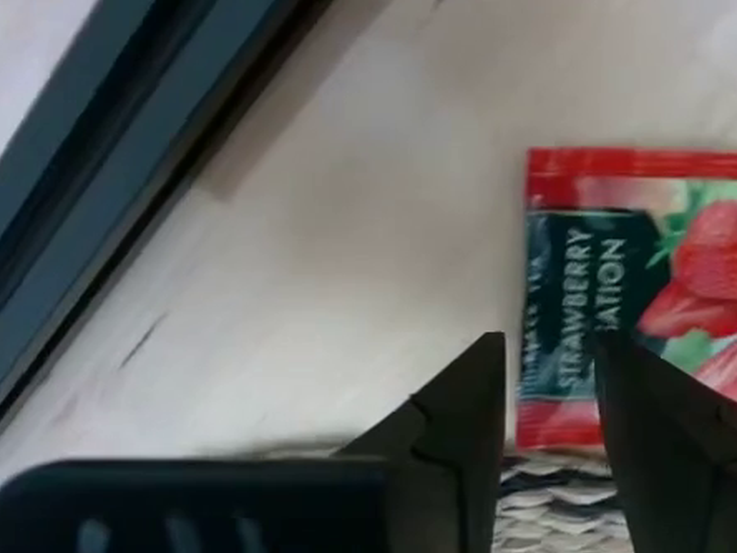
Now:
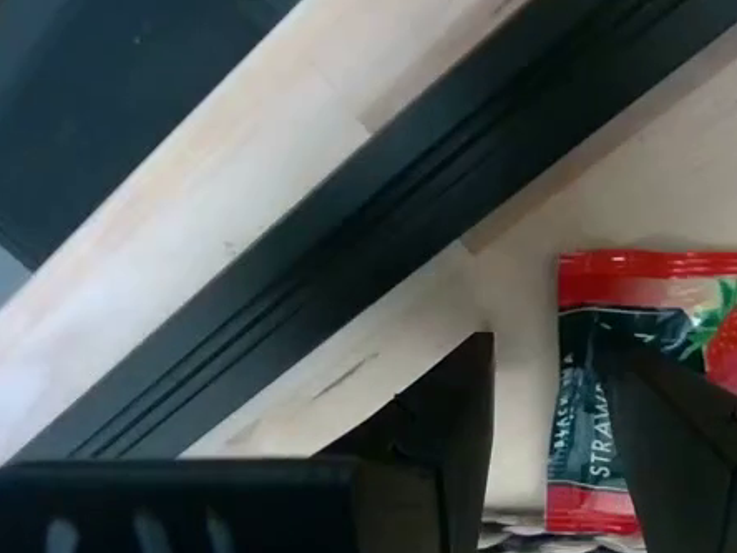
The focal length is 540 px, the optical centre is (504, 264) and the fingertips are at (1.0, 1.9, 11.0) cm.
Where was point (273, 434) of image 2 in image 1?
[93, 408]
